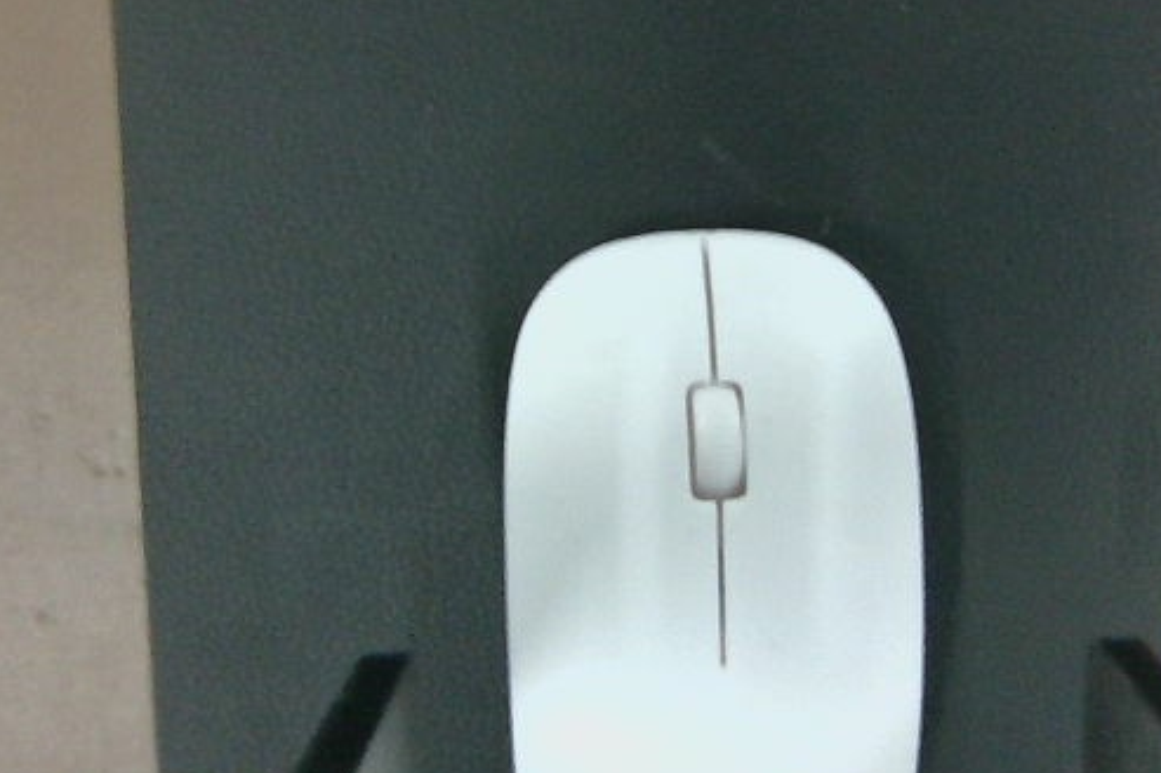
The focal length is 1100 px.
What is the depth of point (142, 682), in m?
0.17
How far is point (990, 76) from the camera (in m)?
0.16
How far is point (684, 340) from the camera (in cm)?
14.7
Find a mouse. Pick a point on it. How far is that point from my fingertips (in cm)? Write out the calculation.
Where the fingertips would meet: at (744, 672), depth ≈ 16.0 cm
Mouse: at (714, 465), depth ≈ 14.6 cm
Forward = object depth - fingertip depth = 14.6 - 16.0 = -1.4 cm
Right of the fingertips ≈ -0.5 cm
Down from the fingertips ≈ -3.3 cm
Distance = √(forward² + right² + down²) = √((-1.4)² + (-0.5)² + (-3.3)²) = 3.6 cm
